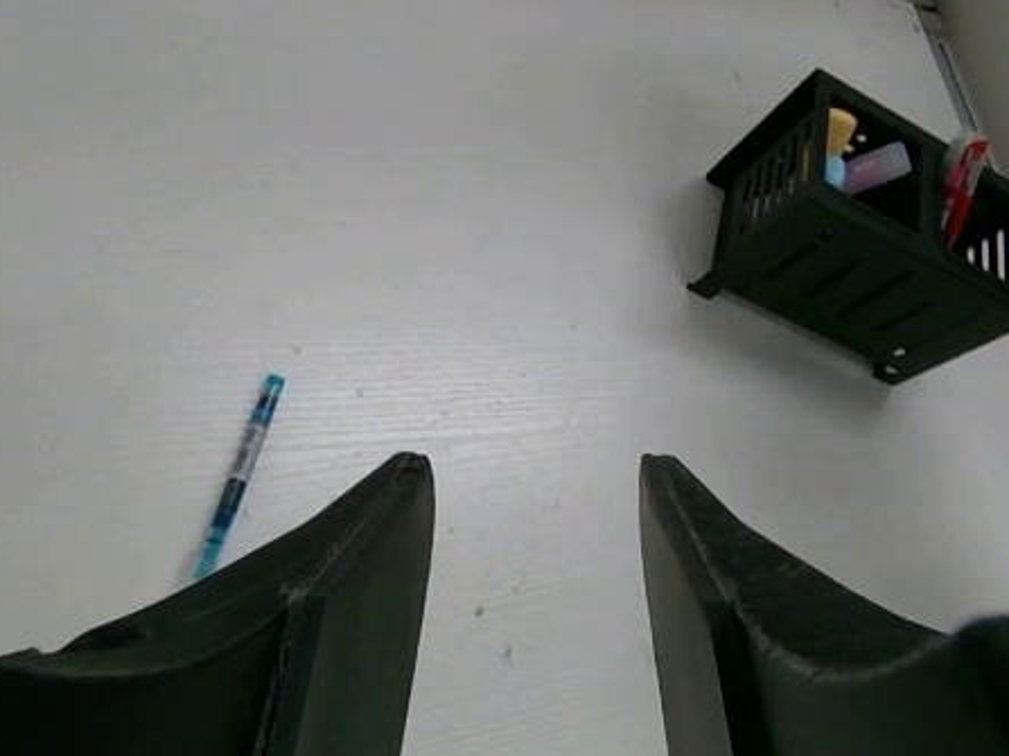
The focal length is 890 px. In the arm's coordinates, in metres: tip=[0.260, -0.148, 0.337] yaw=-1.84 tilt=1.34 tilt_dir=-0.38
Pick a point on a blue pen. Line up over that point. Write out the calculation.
Blue pen: at (229, 506)
Where the gripper would land: (272, 667)
Offset right in the image ≈ -0.030 m
Offset up in the image ≈ 0.073 m
Image right, in the arm's axes = (cos(yaw), sin(yaw)) = (cos(-1.84), sin(-1.84)) = (-0.266, -0.964)
Image up, in the arm's axes = (-sin(yaw), cos(yaw)) = (0.964, -0.266)
Move = offset right × image right + offset up × image up = -0.030 × (-0.266, -0.964) + 0.073 × (0.964, -0.266) = (0.078, 0.010) m
Goal = tip + move = (0.260, -0.148) + (0.078, 0.010) = (0.338, -0.138) m
Distance to move = √(0.078² + 0.010²) = 0.079 m
Lined up already (within 0.02 m)? 0.079 ≥ 0.02, so no
